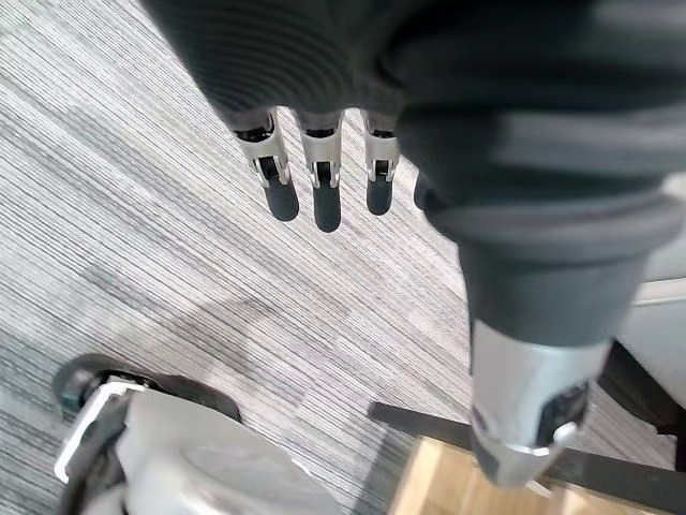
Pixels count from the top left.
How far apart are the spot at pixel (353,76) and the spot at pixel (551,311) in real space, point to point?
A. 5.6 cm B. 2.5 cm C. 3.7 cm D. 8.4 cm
A.
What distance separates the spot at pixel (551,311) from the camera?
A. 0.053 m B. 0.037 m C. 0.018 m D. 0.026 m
A.
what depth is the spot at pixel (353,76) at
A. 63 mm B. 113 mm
A.
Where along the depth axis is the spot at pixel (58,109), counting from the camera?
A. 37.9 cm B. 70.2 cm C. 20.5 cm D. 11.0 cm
A.
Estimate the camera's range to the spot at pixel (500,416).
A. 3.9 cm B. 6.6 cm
B.
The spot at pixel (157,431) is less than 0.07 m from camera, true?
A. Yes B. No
B.
